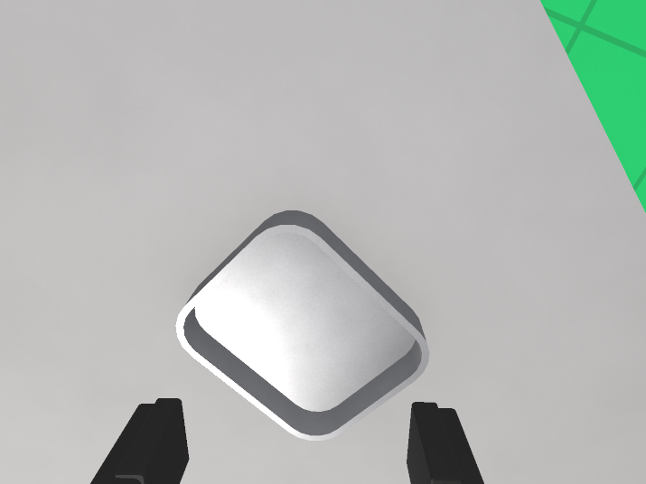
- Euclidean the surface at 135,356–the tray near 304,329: 83mm.
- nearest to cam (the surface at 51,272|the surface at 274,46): The surface at 274,46.
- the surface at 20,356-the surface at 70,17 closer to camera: The surface at 70,17.
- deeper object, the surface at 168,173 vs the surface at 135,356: The surface at 135,356.
